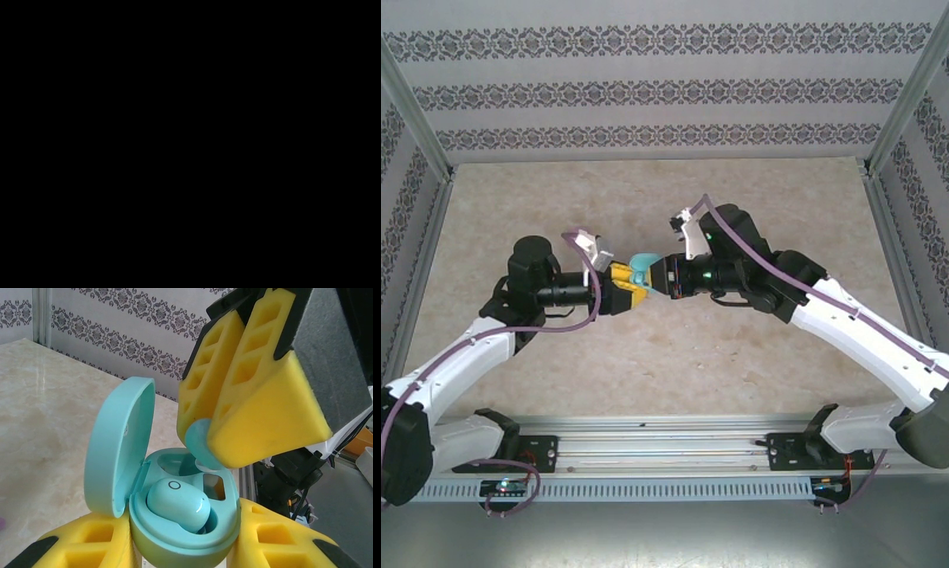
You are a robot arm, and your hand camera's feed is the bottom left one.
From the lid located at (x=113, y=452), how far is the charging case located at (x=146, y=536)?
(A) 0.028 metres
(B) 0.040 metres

A

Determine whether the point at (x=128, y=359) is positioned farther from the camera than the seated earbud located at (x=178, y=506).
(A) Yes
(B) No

A

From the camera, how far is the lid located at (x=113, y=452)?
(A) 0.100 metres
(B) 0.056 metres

B

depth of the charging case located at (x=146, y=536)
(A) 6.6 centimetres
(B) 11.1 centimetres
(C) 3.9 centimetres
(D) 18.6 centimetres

A

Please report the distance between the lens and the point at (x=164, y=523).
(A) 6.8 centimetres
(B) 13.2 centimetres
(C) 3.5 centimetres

A

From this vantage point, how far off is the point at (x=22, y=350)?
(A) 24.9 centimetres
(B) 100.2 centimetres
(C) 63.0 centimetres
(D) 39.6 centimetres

C

